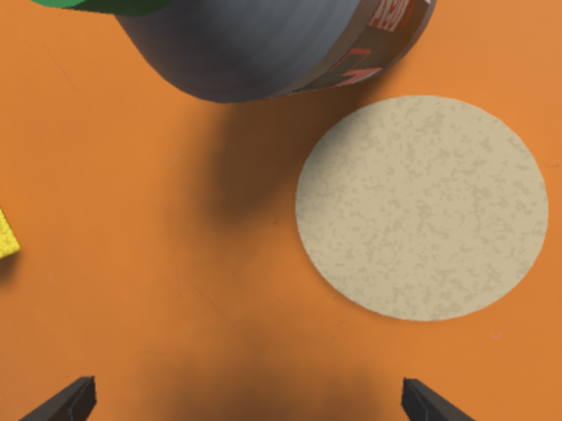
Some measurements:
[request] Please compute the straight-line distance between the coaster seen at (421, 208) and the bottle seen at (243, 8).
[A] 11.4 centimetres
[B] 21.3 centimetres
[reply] A
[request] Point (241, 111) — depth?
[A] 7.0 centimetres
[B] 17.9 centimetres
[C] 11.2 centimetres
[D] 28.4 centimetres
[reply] B
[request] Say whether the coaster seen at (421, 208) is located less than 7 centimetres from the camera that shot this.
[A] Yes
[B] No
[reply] B
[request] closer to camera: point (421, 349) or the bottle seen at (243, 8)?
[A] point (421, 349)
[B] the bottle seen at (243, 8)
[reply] B
